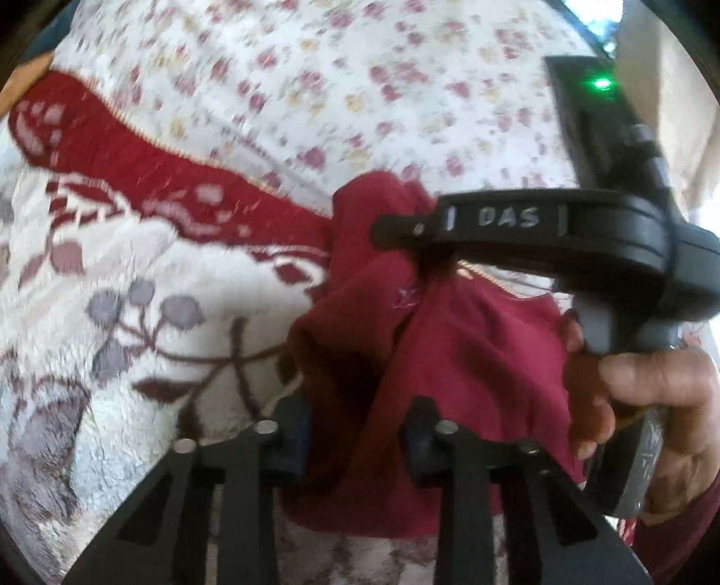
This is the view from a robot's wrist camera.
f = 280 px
Q1. closer one? the spot at pixel (440,439) / the spot at pixel (236,176)
A1. the spot at pixel (440,439)

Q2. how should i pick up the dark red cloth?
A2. pinch a raised fold of it and lift gently, without grabbing the blanket underneath.

Q3. Please tell me the depth of the spot at pixel (212,239) as seen from the camera. Give it in inches.
A3. 7.2 inches

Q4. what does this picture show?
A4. it shows a crumpled dark red cloth on a patterned fuzzy blanket, with a hand holding a black device marked das and gripper jaws in front.

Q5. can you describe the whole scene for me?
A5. a dark red piece of cloth is bunched up on a fuzzy cream blanket with a plant pattern and a red border. a hand on the right holds a black handheld device with a green light, and black gripper jaws show at the bottom. behind it all is a white fabric covered in small pink and yellow flowers.

Q6. Need depth of the plush blanket at (134,324) from the camera. Give it in inches.
A6. 4.5 inches

Q7. What is the Euclidean distance between the plush blanket at (134,324) and the spot at pixel (578,338) in inches?
A7. 8.4 inches

